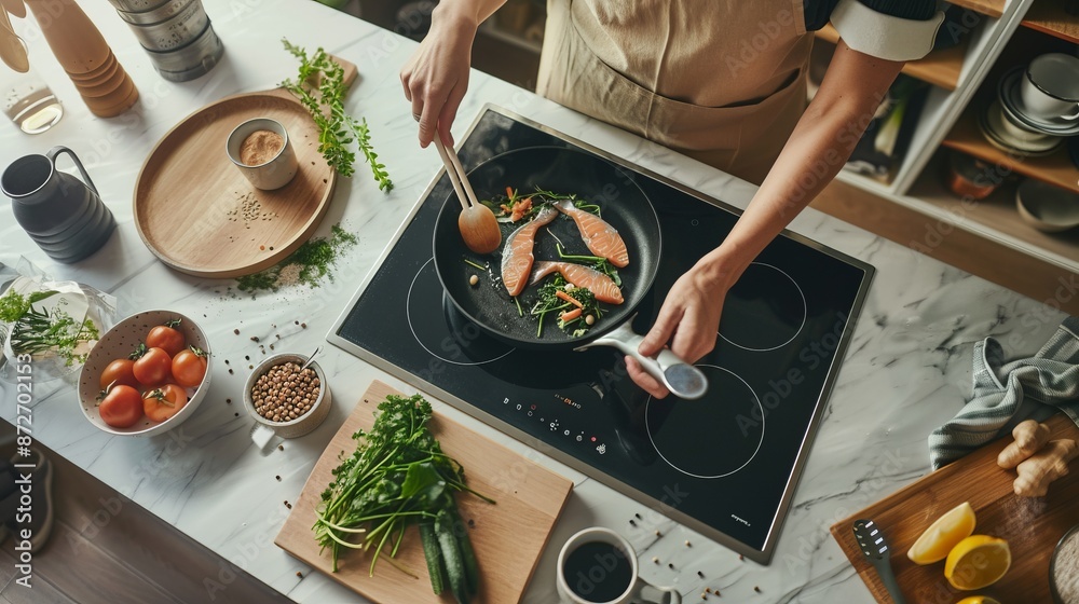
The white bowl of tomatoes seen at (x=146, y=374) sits 103.7 cm from the camera.
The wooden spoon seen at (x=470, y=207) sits 111.8 cm from the camera.
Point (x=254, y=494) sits 102.9 cm from the camera.
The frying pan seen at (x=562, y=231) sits 116.8 cm from the camera.
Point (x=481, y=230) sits 112.1 cm from the camera.
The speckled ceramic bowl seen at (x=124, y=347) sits 106.3 cm from the camera.
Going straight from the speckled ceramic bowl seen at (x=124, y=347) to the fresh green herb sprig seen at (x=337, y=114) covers 41.3 cm.
